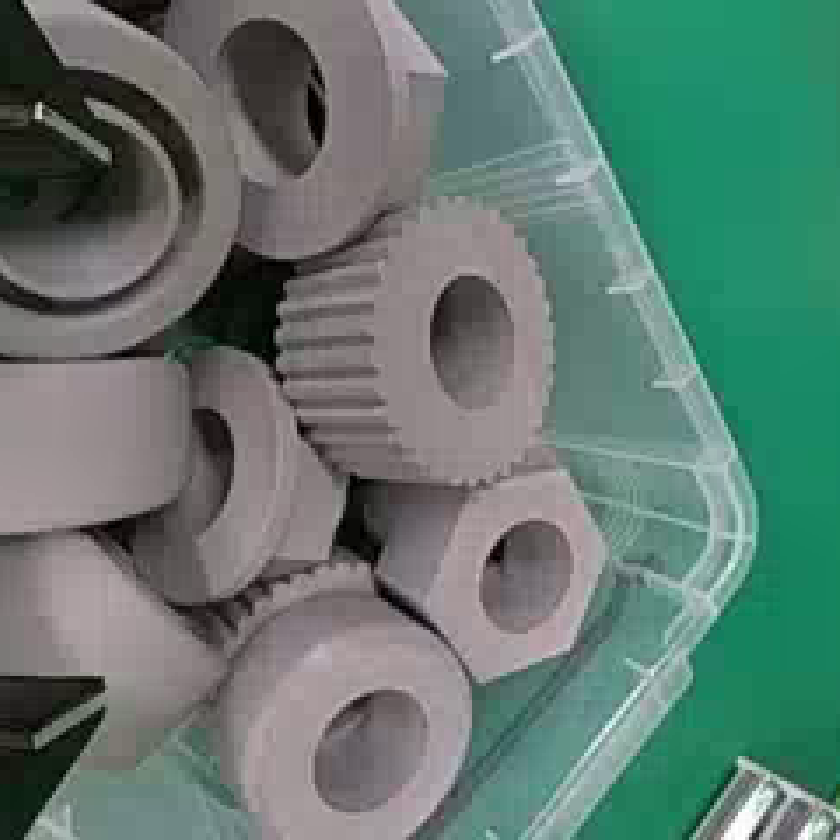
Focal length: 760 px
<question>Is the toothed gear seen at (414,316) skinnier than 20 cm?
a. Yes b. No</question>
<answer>a.</answer>
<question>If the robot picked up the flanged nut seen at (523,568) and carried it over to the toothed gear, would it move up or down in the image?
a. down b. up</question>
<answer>b.</answer>
